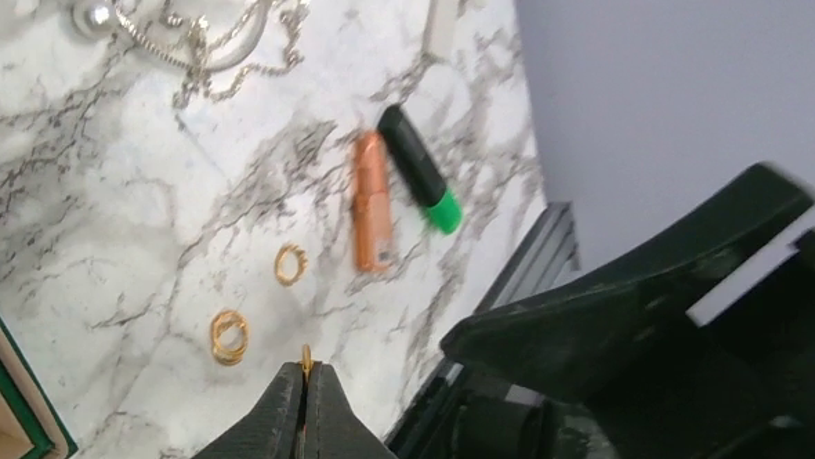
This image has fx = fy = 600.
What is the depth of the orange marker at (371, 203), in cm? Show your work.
Real size ≈ 8.3 cm
Edge pixels: (365, 133), (377, 271)
Size in the image = √((377 − 365)² + (271 − 133)²) = 139 px
Distance = focal length × real size / size in the image = 600 × 8.3 / 139 = 35.8 cm
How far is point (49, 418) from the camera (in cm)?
16.2
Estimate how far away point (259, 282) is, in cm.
30.9
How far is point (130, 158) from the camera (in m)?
0.245
